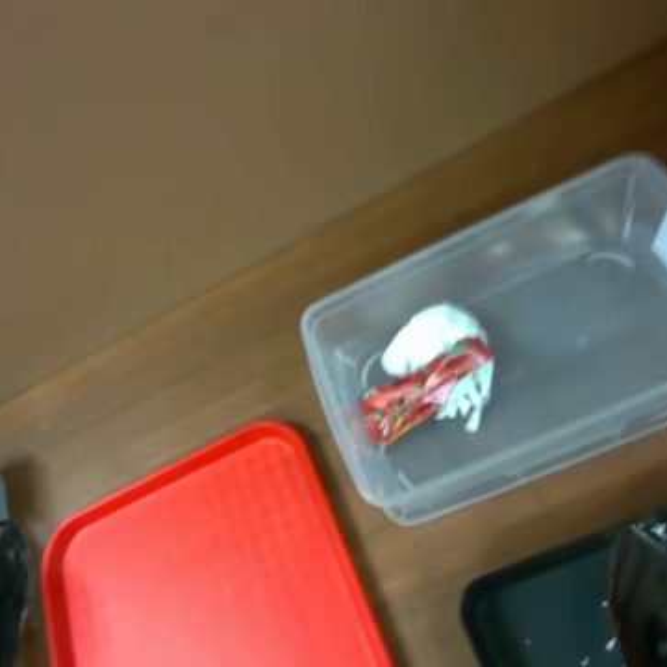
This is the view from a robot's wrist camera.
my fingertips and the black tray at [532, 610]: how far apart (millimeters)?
Around 436 mm, I'd say.
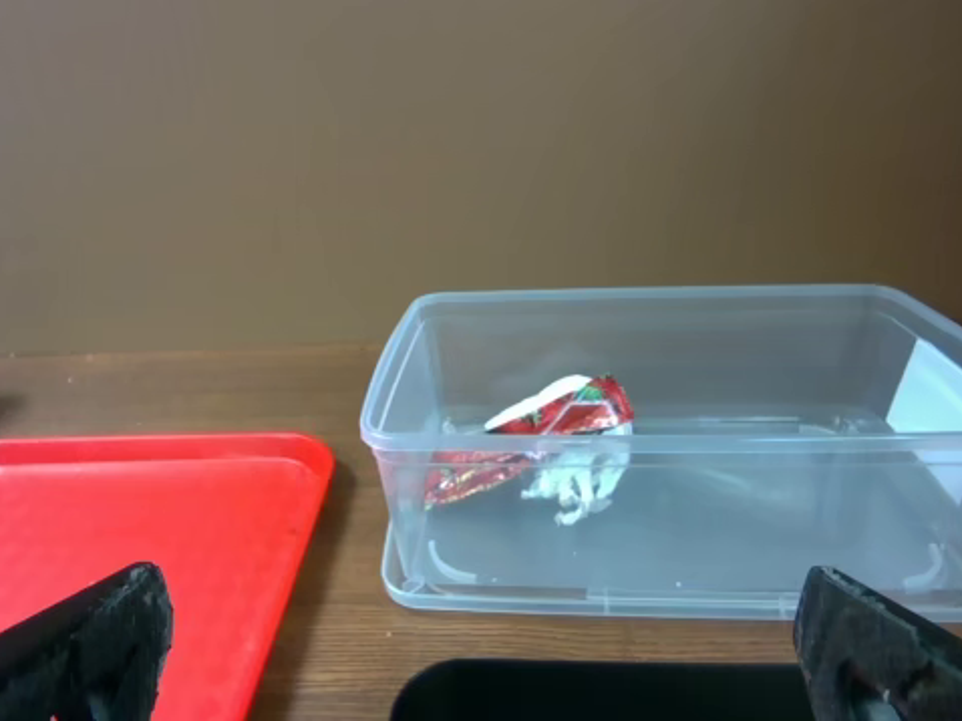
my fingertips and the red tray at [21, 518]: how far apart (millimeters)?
Around 436 mm, I'd say.
